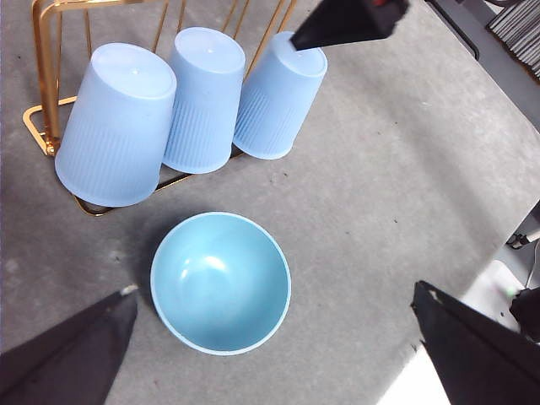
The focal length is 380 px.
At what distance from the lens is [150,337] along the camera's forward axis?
330 millimetres

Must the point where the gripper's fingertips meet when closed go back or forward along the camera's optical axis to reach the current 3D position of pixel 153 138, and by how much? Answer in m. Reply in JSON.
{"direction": "forward", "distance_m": 0.166}

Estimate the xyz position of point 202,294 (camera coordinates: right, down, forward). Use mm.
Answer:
(-68, 85, 356)

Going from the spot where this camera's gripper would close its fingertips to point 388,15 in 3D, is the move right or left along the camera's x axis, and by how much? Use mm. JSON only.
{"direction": "right", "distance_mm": 80}

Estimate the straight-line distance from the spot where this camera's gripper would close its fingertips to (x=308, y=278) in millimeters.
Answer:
305

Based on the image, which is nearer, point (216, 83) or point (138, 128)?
point (138, 128)

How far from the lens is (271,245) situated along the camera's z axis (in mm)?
357

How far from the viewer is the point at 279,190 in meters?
0.463

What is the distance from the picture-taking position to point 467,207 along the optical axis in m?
0.597

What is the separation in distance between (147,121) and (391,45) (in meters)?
0.608

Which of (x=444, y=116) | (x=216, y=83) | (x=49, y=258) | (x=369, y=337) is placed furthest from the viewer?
(x=444, y=116)

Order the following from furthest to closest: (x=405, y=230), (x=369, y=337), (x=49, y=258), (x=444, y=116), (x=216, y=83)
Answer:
(x=444, y=116) → (x=405, y=230) → (x=369, y=337) → (x=49, y=258) → (x=216, y=83)

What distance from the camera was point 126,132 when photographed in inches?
10.68

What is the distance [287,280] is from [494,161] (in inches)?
21.25

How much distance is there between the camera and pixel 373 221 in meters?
0.502

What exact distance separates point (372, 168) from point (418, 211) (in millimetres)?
90

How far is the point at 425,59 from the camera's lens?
76.2 centimetres

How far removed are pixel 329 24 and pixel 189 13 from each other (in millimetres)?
327

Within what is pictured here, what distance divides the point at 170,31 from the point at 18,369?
0.513m

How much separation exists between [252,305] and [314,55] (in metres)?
0.240

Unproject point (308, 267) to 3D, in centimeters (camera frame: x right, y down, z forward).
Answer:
(3.6, 7.3, 42.8)

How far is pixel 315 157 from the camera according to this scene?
514 millimetres

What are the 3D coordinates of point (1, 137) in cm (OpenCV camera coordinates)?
(-25.5, -6.0, 35.6)

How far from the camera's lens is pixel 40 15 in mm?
232

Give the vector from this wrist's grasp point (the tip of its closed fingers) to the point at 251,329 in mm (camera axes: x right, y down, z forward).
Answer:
(-22, 80, 208)

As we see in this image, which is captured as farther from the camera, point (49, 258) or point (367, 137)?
point (367, 137)

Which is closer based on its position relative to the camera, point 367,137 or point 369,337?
point 369,337
